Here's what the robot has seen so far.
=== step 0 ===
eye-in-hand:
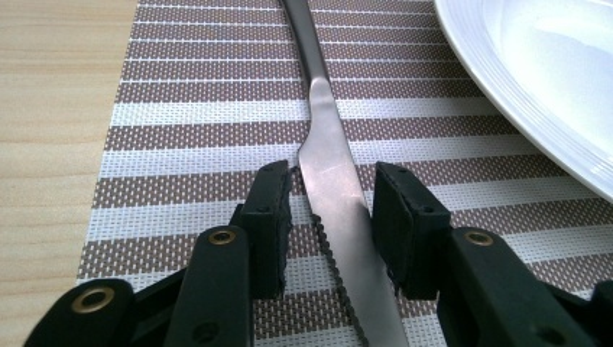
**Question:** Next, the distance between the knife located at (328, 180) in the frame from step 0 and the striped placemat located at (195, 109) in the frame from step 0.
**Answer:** 6.2 cm

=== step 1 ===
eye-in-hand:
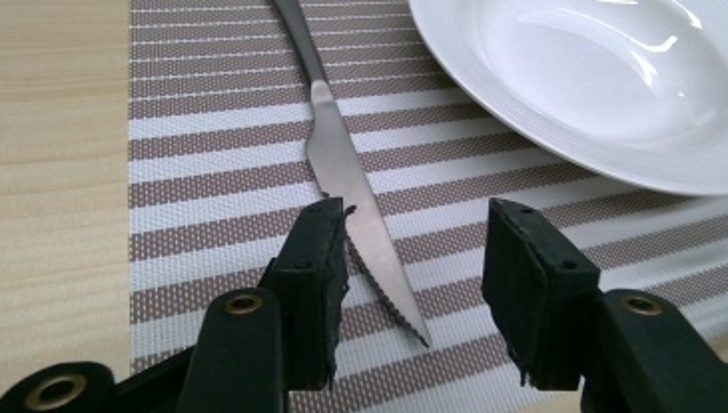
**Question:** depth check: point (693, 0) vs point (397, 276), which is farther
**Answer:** point (693, 0)

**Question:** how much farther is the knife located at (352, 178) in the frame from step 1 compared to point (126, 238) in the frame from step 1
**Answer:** 2.6 cm

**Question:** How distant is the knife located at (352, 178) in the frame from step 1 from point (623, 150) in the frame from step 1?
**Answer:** 11.8 cm

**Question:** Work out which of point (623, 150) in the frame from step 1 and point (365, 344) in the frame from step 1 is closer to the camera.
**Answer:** point (365, 344) in the frame from step 1

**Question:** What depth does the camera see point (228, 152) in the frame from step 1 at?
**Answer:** 18.7 cm

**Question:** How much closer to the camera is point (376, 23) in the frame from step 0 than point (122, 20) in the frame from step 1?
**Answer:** 5.2 cm

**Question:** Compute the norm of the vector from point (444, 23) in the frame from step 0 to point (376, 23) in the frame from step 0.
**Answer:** 6.0 cm

